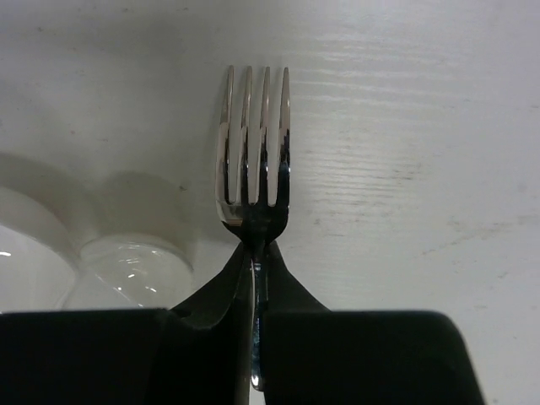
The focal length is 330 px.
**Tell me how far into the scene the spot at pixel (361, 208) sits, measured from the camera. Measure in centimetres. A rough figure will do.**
Looking through the camera, the spot at pixel (361, 208) is about 15 cm away.

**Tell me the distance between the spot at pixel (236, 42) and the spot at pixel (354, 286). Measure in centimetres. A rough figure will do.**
As the crow flies, the spot at pixel (236, 42) to the spot at pixel (354, 286) is 13 cm.

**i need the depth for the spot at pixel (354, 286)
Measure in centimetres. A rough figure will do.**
Along the camera's viewing axis, the spot at pixel (354, 286) is 17 cm out.

